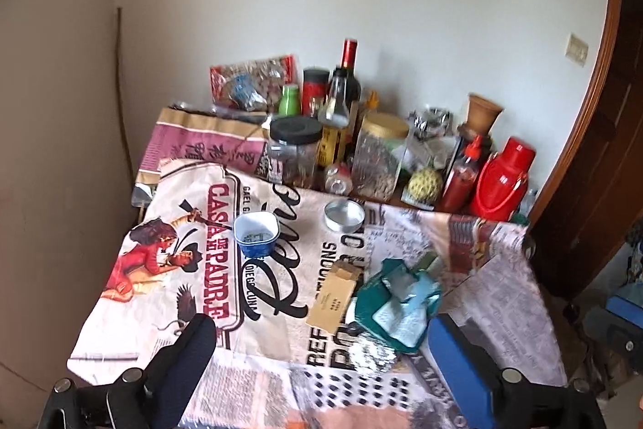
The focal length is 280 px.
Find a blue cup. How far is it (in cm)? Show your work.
Location: (256, 233)
Opposite edges: (254, 211), (261, 257)
Size in the image = √((261 - 254)² + (257 - 211)²) = 47 px
Physical size ≈ 7.4 cm
Depth = focal length · physical size / size in the image = 280 · 7.4 / 47 = 44.1 cm
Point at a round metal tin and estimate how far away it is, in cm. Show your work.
Location: (343, 214)
Opposite edges: (324, 216), (365, 216)
Size in the image = 365 - 324 = 41 px
Physical size ≈ 7.3 cm
Depth = focal length · physical size / size in the image = 280 · 7.3 / 41 = 49.9 cm
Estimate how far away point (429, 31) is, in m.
0.53
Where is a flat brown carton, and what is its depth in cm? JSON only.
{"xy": [334, 297], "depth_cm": 35.0}
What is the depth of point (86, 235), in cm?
66.0
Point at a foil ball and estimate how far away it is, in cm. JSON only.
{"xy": [372, 354], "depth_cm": 29.6}
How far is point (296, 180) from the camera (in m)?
0.49
